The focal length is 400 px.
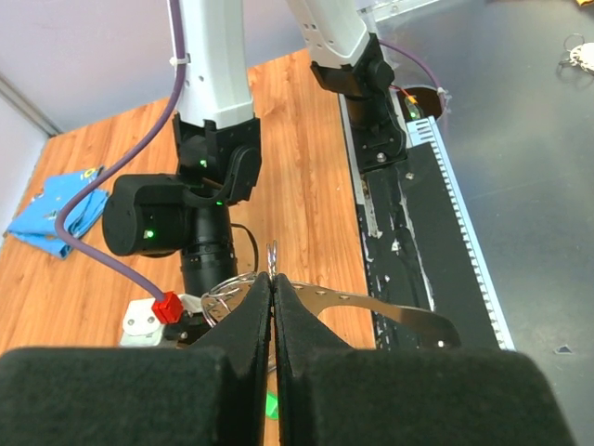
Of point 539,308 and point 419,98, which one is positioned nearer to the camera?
point 539,308

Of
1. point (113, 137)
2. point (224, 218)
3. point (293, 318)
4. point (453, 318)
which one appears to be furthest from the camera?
point (113, 137)

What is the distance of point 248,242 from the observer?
57.9 cm

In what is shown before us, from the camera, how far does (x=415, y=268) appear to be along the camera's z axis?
1.577ft

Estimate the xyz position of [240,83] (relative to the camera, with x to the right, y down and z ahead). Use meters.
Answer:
(-0.051, -0.125, 0.358)

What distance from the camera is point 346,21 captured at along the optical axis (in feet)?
1.487

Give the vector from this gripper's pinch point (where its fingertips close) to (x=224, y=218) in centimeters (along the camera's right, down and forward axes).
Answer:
(-6.3, -2.4, 24.5)

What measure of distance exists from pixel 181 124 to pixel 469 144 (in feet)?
1.254

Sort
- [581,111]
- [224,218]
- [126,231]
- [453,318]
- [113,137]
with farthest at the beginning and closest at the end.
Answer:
[113,137] → [581,111] → [453,318] → [224,218] → [126,231]

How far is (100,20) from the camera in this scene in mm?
777

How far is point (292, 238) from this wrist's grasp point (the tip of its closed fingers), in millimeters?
410

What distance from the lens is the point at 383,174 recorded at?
0.568 metres

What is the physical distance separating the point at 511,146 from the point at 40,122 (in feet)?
3.309

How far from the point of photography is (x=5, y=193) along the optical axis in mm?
828

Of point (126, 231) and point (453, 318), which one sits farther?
point (453, 318)

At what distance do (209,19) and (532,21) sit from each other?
0.557m

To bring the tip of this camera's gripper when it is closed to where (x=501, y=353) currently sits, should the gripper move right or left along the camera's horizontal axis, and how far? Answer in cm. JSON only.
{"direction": "right", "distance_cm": 2.8}

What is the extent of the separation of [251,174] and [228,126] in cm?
5.1

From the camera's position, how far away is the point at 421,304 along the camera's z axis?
45.6 cm

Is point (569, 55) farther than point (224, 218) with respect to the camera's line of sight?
Yes

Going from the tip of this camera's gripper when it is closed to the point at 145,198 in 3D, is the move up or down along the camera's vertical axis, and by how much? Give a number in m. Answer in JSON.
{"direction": "up", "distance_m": 0.041}

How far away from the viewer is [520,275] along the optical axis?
439mm

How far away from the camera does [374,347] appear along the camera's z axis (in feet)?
1.467

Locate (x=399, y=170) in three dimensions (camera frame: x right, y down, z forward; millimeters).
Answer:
(140, -72, 562)

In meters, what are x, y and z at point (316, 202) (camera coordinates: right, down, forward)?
(0.028, -0.030, 0.580)

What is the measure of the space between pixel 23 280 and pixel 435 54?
0.817m

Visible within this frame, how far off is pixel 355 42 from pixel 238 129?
0.205 m
